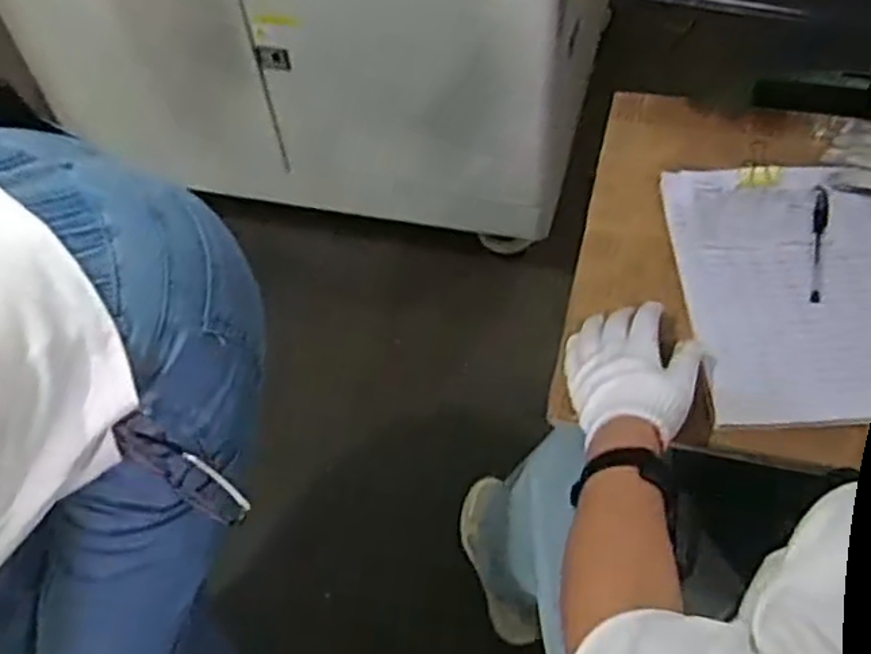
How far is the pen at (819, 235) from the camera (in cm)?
77.7
